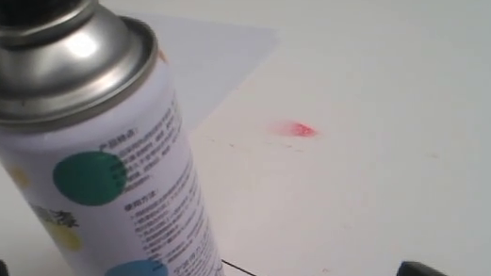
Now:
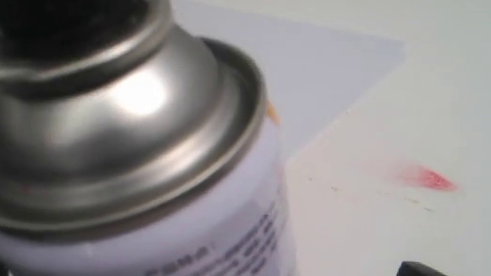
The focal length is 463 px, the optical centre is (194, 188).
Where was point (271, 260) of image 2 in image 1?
[173, 148]
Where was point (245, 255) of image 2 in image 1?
[156, 140]
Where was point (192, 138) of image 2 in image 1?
[116, 67]
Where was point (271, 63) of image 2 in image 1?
[173, 54]
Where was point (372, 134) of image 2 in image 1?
[256, 101]
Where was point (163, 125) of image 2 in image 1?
[98, 60]
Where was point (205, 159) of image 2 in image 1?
[125, 78]
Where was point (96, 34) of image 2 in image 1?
[54, 9]
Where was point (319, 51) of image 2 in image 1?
[211, 42]
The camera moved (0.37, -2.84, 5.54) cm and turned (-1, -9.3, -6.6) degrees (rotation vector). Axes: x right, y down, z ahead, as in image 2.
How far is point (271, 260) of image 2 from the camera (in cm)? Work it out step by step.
In image 1: (173, 148)
Lens distortion: small
Without the rotation = (173, 148) rotated by (1, 9.3, 6.6) degrees = (254, 142)
Disparity in y = 142 - 260 = -118 px
Pixels from centre = 142 - 188 = -46 px
Depth = (focal length * move down - pixels from centre * move ahead) / disparity = (463 * (-2.84) - (-46) * 5.54) / (-118) = (-1314.92 - (-254.84)) / (-118) = -1060.08 / (-118) = 9.0 cm
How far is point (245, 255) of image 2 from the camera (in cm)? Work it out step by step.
In image 1: (156, 140)
Lens distortion: small
Without the rotation = (156, 140) rotated by (1, 9.3, 6.6) degrees = (237, 132)
Disparity in y = 132 - 255 = -123 px
Pixels from centre = 132 - 188 = -56 px
Depth = (focal length * move down - pixels from centre * move ahead) / disparity = (463 * (-2.84) - (-56) * 5.54) / (-123) = (-1314.92 - (-310.24)) / (-123) = -1004.68 / (-123) = 8.2 cm
